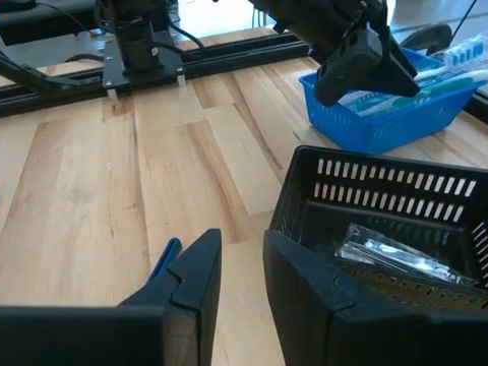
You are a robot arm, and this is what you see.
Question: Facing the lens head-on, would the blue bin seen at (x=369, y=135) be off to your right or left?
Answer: Left

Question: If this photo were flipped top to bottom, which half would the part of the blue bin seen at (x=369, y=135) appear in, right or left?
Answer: Right

